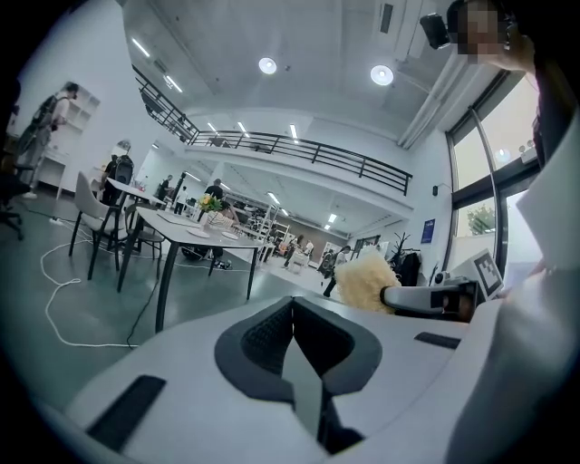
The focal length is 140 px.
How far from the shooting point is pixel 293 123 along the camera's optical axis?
450.4 centimetres

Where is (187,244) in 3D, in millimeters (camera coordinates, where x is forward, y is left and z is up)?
(581, 509, -75)

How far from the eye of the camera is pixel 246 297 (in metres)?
1.596

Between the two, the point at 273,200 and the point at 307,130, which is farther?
the point at 273,200

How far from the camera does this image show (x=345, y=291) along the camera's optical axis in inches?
6.87

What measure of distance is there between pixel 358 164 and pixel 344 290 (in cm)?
390.4

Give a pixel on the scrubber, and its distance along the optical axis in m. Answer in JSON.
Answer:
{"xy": [367, 282], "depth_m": 0.156}

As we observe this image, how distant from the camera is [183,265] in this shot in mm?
1610

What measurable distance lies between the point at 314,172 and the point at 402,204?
7.305ft

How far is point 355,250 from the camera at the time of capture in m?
5.057

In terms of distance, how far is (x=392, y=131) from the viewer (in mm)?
2945

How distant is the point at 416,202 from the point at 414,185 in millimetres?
582

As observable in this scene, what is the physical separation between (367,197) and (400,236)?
1.296 meters

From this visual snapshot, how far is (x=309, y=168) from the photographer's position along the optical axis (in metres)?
3.151

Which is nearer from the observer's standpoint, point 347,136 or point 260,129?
point 347,136

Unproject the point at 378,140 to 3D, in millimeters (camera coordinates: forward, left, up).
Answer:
(3232, -2638, 2667)

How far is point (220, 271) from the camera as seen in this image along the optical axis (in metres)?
2.041
